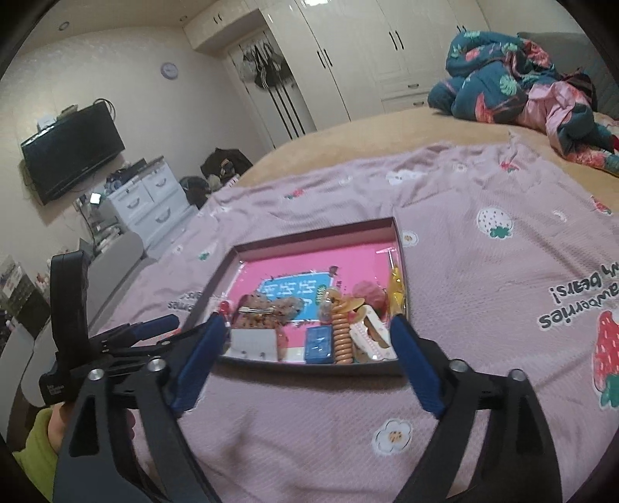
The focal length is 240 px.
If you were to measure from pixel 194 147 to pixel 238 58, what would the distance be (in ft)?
5.577

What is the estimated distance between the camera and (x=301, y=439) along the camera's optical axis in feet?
0.569

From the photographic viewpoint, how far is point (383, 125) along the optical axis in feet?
3.558

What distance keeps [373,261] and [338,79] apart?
2515 mm

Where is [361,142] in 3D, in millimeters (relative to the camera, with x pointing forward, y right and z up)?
(906, 228, 468)

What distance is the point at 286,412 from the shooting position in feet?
0.661

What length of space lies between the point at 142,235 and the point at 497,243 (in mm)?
1608

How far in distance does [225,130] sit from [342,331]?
2965mm

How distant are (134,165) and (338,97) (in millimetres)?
2084

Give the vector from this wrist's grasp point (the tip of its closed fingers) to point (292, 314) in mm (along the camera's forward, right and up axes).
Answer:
(174, -20, -43)

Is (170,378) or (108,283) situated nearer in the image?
(170,378)

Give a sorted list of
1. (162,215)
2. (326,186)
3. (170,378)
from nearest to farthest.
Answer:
1. (170,378)
2. (326,186)
3. (162,215)

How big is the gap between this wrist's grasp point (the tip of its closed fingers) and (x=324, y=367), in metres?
0.100

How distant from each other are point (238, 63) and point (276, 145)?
146.0cm

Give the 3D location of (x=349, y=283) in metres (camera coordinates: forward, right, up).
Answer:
(0.318, 0.057, -0.039)

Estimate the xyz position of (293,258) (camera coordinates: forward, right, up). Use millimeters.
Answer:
(410, -24, -7)

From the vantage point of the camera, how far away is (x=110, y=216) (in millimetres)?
1078

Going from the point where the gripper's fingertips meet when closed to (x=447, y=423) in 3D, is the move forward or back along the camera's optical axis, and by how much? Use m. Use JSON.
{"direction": "back", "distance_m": 0.088}

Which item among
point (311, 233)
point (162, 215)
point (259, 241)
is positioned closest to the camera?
point (311, 233)

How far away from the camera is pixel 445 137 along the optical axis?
26.07 inches

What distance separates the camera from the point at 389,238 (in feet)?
1.157

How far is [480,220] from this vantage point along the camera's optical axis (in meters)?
0.286

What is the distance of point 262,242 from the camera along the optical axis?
429 millimetres

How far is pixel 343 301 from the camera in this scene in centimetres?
25.0

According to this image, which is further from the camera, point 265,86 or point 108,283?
point 265,86

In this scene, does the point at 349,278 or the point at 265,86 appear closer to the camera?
the point at 349,278

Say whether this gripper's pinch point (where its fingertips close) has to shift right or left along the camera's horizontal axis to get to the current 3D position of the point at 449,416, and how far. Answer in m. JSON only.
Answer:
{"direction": "right", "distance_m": 0.036}
